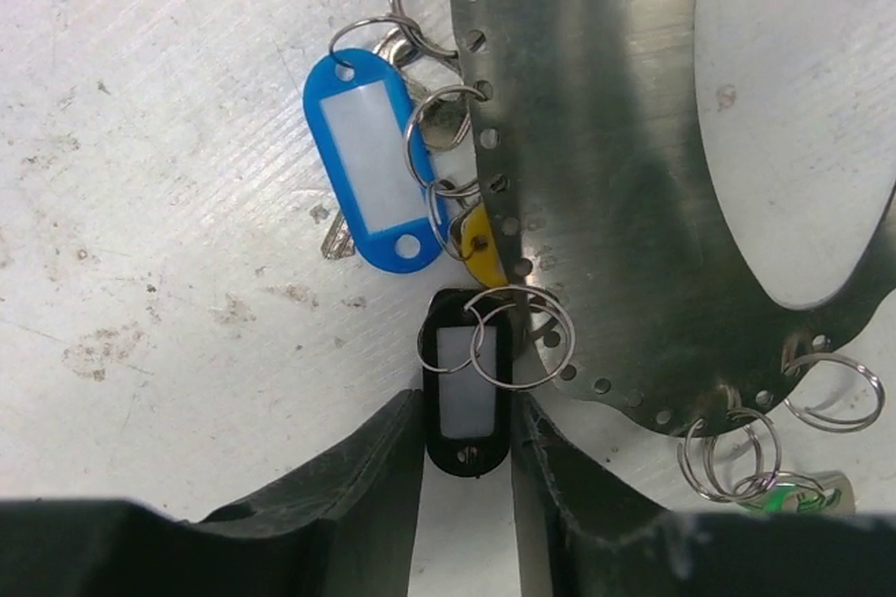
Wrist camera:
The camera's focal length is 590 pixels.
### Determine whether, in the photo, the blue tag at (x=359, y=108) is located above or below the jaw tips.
Above

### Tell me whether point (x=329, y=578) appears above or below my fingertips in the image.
Below

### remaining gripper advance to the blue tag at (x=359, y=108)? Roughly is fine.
Around 4 centimetres

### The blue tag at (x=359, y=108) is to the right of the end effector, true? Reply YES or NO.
NO

